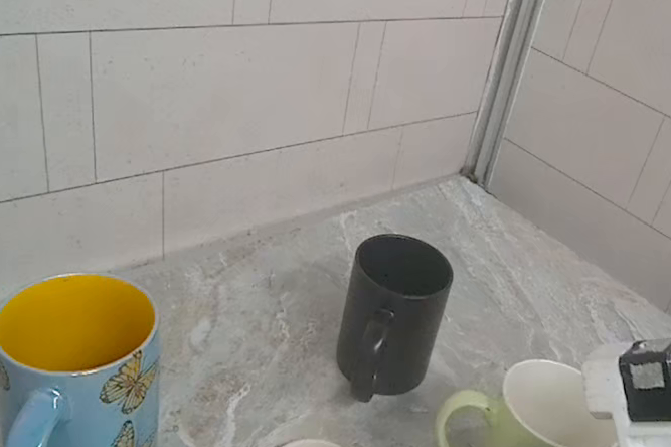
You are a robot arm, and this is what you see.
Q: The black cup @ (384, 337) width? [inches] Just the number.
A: 2.9
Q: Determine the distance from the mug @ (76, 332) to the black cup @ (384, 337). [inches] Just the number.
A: 8.0
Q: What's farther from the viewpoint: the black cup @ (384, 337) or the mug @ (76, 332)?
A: black cup
